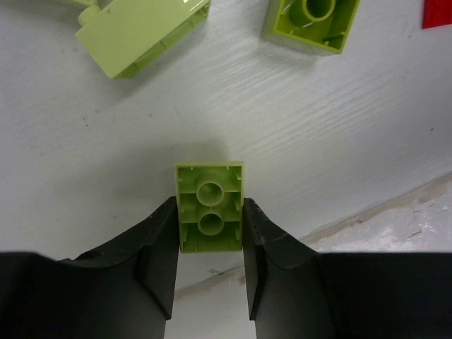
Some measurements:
<question>To switch this shot from landscape to portrait, suppose you rotate it a quarter turn to the left, counterclockwise. Would the lime-green lego at pixel (209,188) then sit above or below the green lego at pixel (124,35)?
(a) below
(b) above</question>
<answer>(b)</answer>
<question>Which way would you flick the lime-green lego at pixel (209,188), right or left from the camera's view, to widen its gap to the green lego at pixel (124,35)?
(a) left
(b) right</question>
<answer>(b)</answer>
